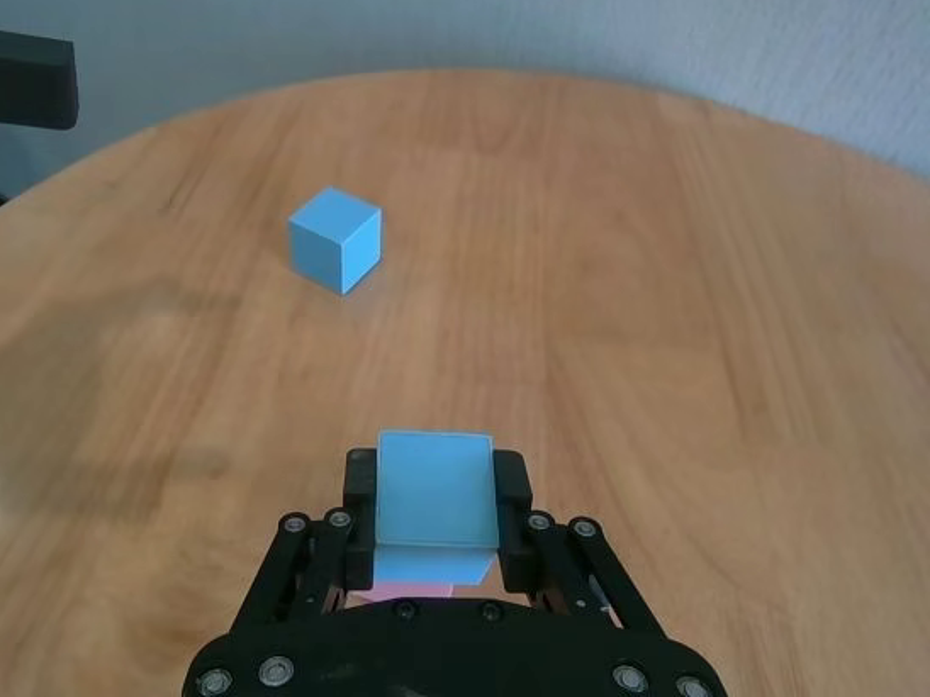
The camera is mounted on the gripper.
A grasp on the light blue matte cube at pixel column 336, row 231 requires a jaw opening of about 1.8 in.
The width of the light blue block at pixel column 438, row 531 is 1.1 in.
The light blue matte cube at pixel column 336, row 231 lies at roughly 11.2 in from the camera.
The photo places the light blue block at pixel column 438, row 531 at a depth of 5.8 in.
